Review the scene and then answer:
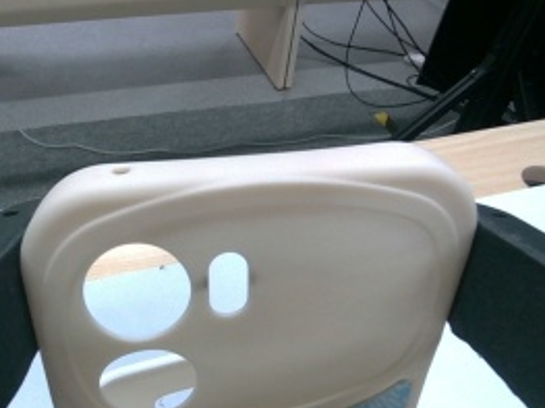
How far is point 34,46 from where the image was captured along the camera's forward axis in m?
1.876

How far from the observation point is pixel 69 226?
69 millimetres

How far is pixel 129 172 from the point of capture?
0.073 m

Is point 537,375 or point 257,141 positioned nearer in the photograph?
point 537,375

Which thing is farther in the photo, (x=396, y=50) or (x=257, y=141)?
(x=396, y=50)

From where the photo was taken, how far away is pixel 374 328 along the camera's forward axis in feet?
0.301

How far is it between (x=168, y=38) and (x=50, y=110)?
0.737 m

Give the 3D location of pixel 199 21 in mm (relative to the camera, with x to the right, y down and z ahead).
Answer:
(-365, -916, 2196)

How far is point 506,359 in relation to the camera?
86mm

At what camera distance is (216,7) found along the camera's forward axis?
1.479 m

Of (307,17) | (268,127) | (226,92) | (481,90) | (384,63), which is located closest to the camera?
(481,90)

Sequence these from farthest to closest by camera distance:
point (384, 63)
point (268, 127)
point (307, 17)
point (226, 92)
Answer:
1. point (307, 17)
2. point (384, 63)
3. point (226, 92)
4. point (268, 127)

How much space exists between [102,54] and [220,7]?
0.696m

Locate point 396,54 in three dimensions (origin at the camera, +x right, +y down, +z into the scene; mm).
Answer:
(546, -669, 2079)

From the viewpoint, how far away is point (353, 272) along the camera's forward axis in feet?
0.280

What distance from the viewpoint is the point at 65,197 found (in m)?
0.069

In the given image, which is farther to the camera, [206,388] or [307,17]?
[307,17]

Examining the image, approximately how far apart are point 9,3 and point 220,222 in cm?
152.3

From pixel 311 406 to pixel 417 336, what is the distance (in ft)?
0.085

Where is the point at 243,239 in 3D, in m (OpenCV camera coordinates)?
(-0.005, 0.006, 0.077)

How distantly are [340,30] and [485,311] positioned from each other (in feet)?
7.569

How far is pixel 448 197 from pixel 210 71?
186.6 cm

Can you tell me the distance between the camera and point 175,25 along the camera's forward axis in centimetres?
213.7
